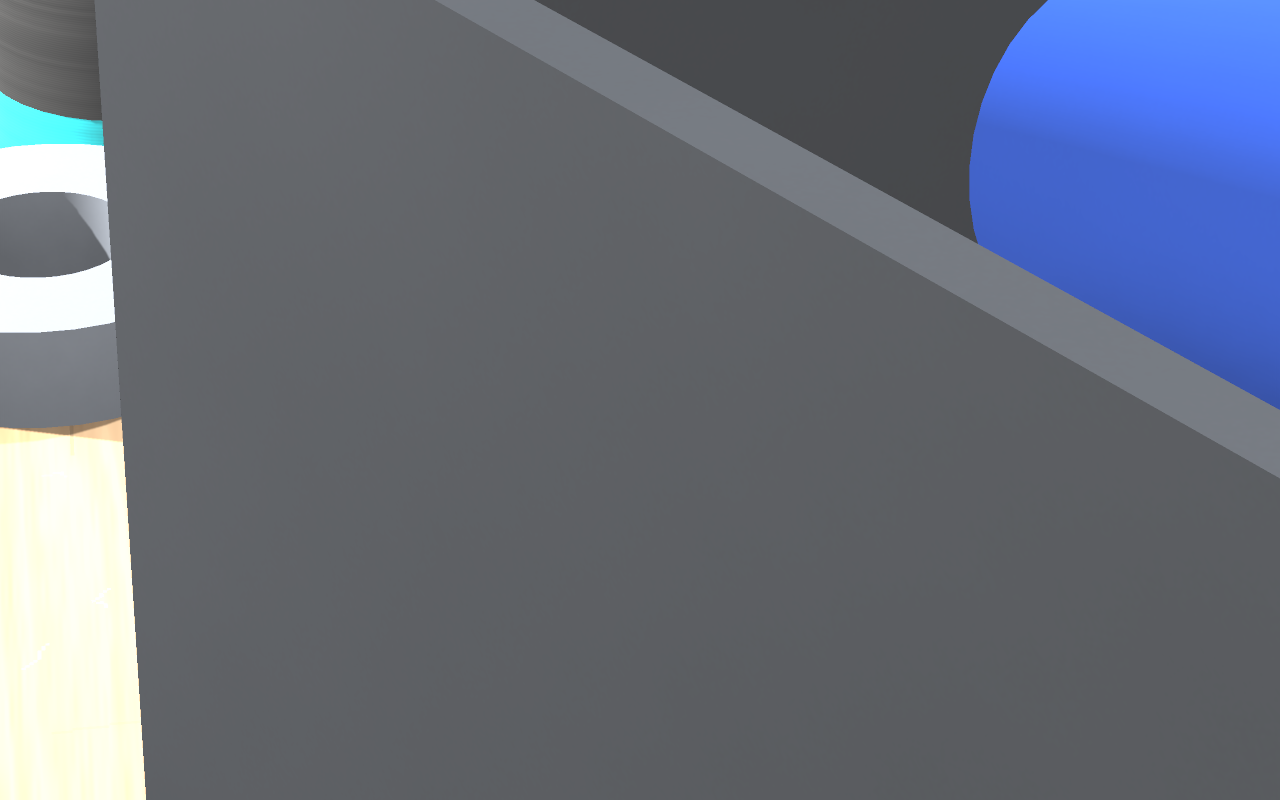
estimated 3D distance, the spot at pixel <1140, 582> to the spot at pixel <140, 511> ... 189 mm
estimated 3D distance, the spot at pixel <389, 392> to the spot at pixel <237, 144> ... 35 mm
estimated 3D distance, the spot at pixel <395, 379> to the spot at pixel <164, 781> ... 106 mm
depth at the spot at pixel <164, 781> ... 503 mm
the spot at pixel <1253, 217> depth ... 442 mm
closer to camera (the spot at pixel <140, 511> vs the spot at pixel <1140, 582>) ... The spot at pixel <1140, 582>
